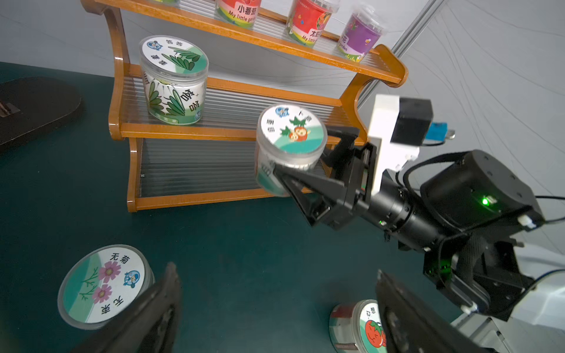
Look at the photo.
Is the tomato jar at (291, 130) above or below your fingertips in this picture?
Above
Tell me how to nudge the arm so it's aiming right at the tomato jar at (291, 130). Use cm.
Right by 1.4 cm and up by 2.6 cm
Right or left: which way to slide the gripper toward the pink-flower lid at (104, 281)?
Left
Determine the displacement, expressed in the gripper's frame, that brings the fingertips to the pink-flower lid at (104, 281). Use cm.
Left by 20.5 cm, down by 12.6 cm and forward by 9.0 cm
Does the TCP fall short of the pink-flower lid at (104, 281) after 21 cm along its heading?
Nope
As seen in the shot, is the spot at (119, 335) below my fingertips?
Yep
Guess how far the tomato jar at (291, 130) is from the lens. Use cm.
Approx. 22.1 cm
